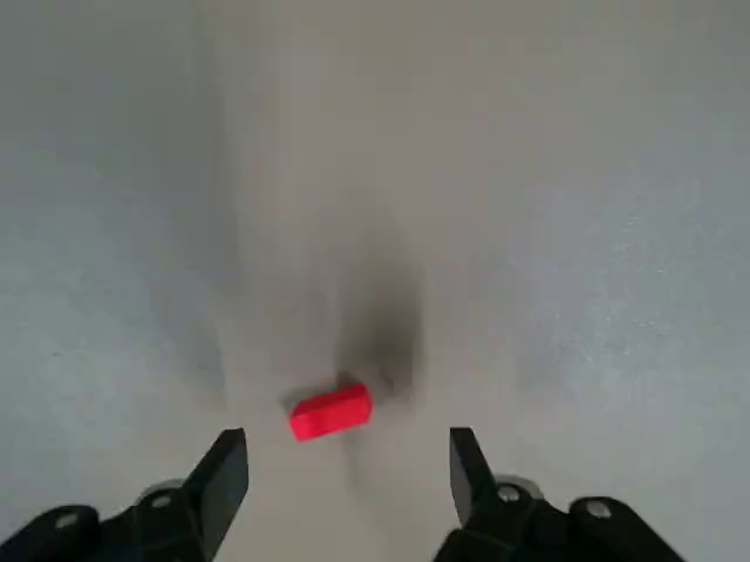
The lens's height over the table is 0.171 m.
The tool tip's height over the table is 0.030 m.
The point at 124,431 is 0.000 m above the table.
